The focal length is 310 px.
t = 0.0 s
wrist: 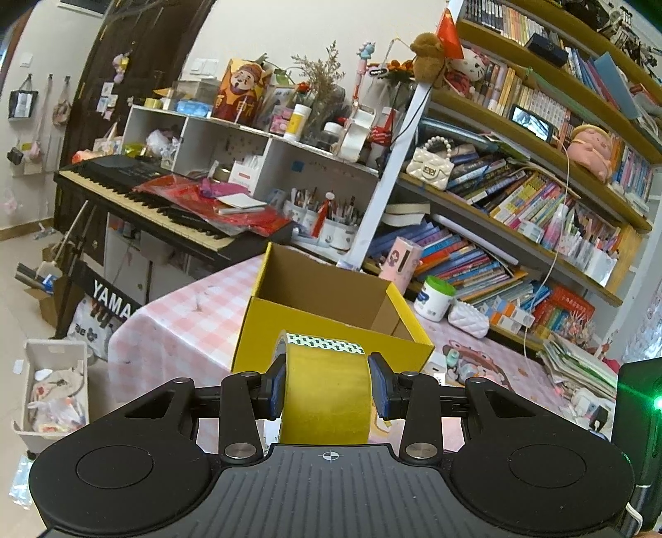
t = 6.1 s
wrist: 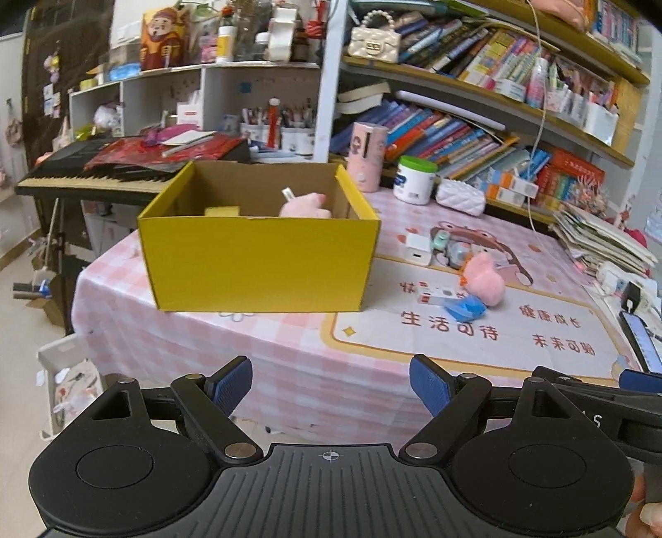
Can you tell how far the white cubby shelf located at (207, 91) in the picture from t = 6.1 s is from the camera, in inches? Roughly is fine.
It's about 31 inches away.
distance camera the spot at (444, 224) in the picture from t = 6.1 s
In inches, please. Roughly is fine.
Roughly 25 inches from the viewpoint.
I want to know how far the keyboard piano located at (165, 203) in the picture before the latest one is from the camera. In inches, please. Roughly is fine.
It's roughly 29 inches from the lens.
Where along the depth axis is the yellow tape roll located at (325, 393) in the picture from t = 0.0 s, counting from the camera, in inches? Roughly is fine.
Roughly 4 inches.
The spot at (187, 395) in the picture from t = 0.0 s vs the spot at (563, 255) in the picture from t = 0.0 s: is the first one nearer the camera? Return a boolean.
True
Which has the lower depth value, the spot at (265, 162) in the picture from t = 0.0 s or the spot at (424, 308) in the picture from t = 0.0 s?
The spot at (424, 308) in the picture from t = 0.0 s, it seems.
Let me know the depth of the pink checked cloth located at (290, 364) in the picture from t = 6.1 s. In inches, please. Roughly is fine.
13 inches.
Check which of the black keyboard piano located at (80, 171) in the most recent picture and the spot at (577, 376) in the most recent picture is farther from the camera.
The black keyboard piano located at (80, 171) in the most recent picture sits farther back.
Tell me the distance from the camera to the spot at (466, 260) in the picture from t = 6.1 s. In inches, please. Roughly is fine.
Maybe 18 inches.
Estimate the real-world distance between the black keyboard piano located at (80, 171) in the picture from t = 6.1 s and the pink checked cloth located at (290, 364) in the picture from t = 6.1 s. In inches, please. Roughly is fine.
About 37 inches, straight-line.
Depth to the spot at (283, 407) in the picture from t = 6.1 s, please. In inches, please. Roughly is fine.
Roughly 15 inches from the viewpoint.
